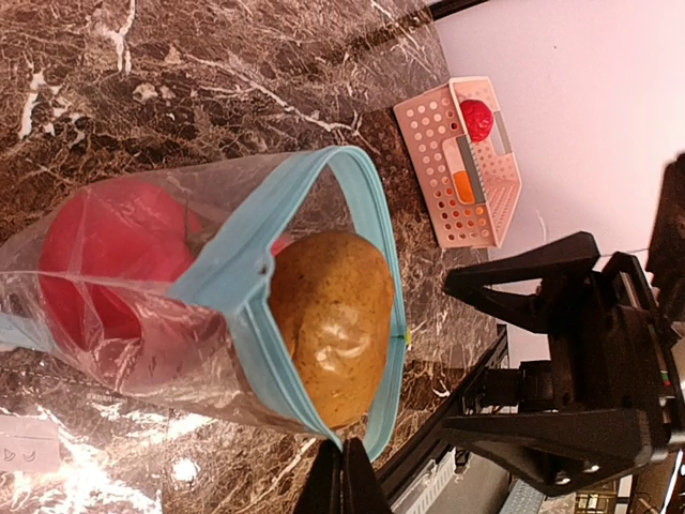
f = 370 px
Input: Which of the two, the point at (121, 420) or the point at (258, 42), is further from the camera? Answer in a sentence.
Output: Of the point at (121, 420) and the point at (258, 42), the one sitting further away is the point at (258, 42).
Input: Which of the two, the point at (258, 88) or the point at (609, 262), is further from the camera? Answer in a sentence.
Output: Of the point at (258, 88) and the point at (609, 262), the one sitting further away is the point at (258, 88).
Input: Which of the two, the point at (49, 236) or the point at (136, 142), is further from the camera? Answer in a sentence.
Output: Of the point at (49, 236) and the point at (136, 142), the one sitting further away is the point at (136, 142).
